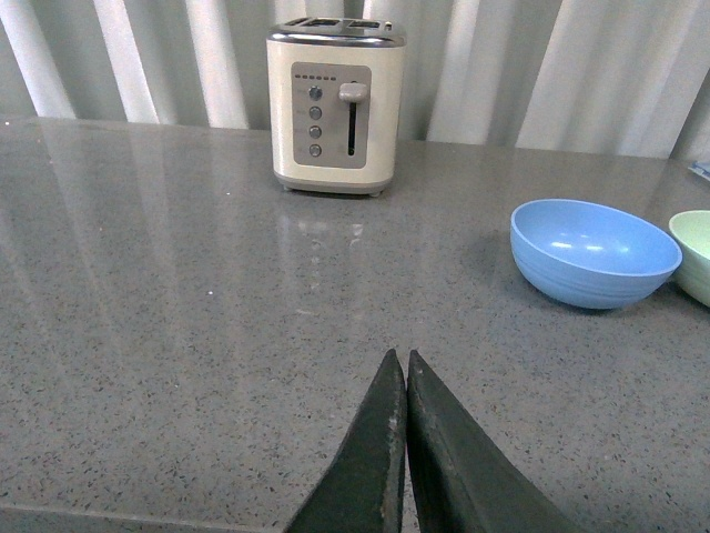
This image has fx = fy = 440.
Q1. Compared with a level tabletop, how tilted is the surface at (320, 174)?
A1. Approx. 88 deg

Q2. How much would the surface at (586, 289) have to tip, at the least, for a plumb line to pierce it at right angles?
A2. Approx. 71 deg

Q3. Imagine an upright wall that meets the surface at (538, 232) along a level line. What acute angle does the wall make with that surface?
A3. Approx. 29 deg

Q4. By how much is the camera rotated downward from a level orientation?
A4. Approx. 32 deg

